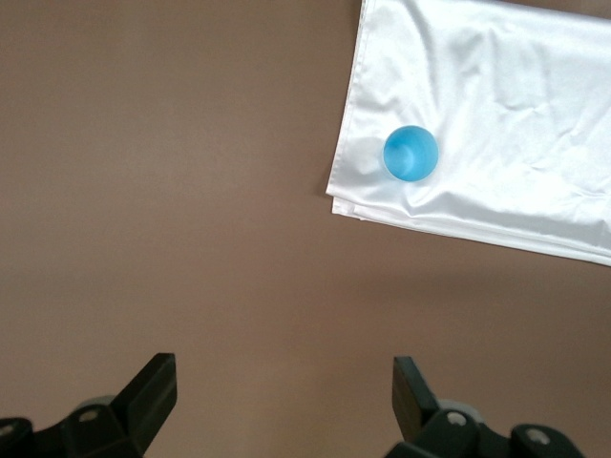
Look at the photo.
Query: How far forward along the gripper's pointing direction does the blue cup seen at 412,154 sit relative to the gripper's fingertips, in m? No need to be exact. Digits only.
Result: 0.34
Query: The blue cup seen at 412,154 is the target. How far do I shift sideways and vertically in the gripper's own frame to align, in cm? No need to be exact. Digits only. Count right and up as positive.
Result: 15, 14
